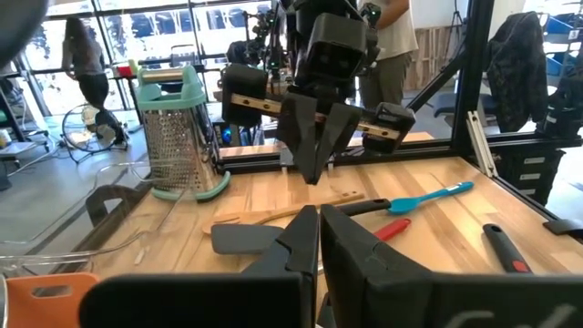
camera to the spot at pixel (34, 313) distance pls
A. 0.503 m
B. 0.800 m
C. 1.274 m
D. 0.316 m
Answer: D
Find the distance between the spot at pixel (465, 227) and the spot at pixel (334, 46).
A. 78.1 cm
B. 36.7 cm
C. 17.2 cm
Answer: B
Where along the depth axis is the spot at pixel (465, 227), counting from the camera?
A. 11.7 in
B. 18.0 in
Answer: B
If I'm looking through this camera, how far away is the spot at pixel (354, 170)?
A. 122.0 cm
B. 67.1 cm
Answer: B
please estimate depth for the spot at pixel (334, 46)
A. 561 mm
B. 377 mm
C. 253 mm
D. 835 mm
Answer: C
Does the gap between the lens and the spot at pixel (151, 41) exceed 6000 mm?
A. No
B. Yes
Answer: A
